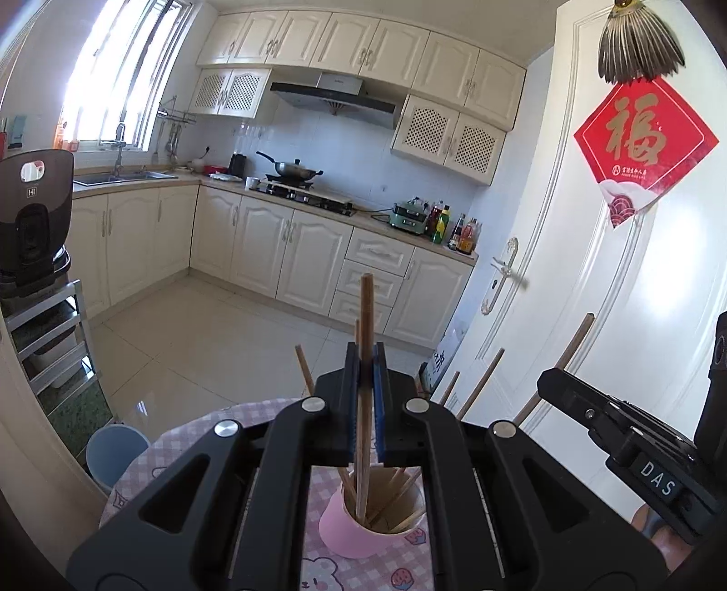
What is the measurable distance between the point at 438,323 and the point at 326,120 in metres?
1.77

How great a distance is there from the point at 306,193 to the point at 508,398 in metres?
1.68

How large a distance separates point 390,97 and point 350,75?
0.36 metres

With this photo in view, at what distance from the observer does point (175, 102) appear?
154.5 cm

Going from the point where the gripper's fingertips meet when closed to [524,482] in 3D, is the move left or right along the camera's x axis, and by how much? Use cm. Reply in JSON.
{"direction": "right", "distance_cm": 3.7}

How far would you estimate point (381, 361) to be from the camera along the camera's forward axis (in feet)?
0.35

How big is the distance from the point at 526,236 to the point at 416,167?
1.54m

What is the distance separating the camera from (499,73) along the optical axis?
139.0 centimetres

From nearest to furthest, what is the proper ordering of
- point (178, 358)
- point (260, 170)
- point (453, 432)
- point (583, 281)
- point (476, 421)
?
point (453, 432), point (583, 281), point (476, 421), point (178, 358), point (260, 170)

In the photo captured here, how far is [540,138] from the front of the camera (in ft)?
2.14

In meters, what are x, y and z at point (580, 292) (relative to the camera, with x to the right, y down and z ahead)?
(0.438, 0.025, 0.450)

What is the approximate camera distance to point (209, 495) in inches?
1.55

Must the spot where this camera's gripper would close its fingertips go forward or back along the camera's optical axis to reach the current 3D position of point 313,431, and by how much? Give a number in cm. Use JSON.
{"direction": "back", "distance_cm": 6.0}

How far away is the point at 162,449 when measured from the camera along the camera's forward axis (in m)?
0.22

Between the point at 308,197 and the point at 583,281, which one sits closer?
the point at 583,281

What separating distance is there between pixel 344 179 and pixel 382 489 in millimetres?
2147

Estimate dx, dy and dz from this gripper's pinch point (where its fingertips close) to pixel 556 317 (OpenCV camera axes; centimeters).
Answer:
(41.7, 4.6, 37.7)

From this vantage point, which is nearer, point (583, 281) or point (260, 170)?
point (583, 281)

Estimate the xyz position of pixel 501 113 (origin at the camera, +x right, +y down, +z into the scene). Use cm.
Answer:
(91.9, -112.8, 149.7)

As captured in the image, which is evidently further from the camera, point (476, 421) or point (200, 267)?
point (200, 267)

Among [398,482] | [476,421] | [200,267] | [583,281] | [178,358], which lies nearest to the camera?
[398,482]

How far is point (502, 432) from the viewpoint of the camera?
63 mm

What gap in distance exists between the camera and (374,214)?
206.6 centimetres

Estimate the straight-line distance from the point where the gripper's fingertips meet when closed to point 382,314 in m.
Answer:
1.76

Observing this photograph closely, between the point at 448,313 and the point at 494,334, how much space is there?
1.11 meters

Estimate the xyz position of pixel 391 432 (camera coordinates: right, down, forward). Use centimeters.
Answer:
(0.7, 4.2, 6.9)

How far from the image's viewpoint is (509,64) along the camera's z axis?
4.428ft
